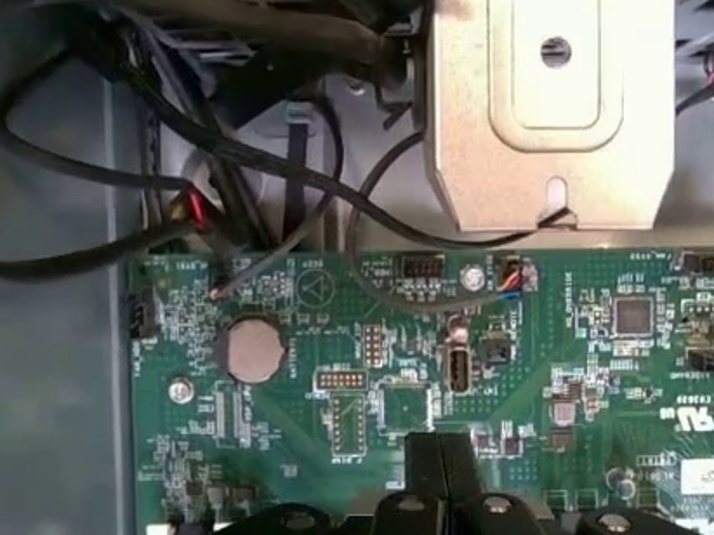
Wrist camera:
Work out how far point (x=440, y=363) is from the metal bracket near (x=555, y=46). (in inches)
4.6
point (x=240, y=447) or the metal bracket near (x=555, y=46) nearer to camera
metal bracket near (x=555, y=46)
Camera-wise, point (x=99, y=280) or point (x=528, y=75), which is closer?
point (x=528, y=75)
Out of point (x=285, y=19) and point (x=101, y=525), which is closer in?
point (x=285, y=19)
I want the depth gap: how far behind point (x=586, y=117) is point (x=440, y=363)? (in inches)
3.5
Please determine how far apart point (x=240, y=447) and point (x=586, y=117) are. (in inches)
6.0
